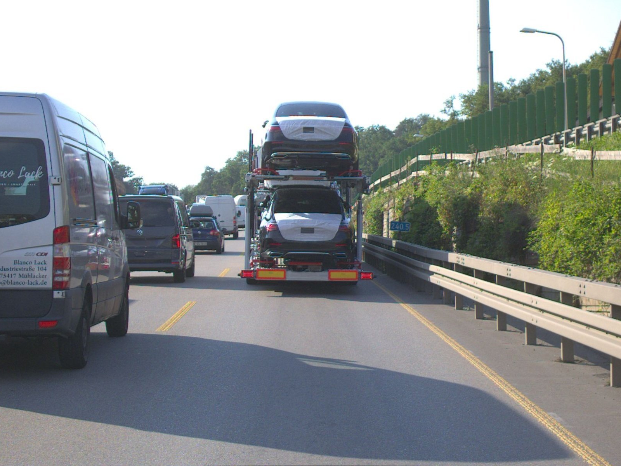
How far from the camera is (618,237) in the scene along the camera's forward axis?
1829 cm

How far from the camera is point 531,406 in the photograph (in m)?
11.0

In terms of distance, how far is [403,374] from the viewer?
42.6ft

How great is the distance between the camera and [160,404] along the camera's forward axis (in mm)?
10871

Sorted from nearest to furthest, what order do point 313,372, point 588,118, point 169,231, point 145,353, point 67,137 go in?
point 67,137 < point 313,372 < point 145,353 < point 169,231 < point 588,118

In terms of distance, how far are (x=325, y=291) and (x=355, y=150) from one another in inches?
132

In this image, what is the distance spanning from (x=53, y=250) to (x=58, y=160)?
77 centimetres

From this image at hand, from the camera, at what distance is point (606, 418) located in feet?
34.1

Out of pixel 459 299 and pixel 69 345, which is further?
pixel 459 299

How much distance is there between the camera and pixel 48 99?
11685mm

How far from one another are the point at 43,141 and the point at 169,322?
26.0 feet

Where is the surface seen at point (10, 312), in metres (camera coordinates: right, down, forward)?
(-2.53, 0.67, 11.21)

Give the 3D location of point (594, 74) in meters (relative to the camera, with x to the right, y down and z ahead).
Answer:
(6.57, -3.64, 30.80)

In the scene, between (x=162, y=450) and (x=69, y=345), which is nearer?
(x=162, y=450)

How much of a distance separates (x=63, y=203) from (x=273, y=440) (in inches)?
133

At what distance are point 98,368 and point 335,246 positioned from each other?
39.1 ft

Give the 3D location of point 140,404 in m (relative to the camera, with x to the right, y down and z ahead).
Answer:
(-1.37, 1.38, 10.72)

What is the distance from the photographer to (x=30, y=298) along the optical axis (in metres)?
11.2

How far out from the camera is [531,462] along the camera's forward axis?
8467 millimetres

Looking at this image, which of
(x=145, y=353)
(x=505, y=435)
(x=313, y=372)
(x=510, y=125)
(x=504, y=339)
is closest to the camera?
(x=505, y=435)

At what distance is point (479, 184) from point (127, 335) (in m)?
16.2

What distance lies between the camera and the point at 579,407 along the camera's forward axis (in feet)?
35.8

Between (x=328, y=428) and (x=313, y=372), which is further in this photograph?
(x=313, y=372)
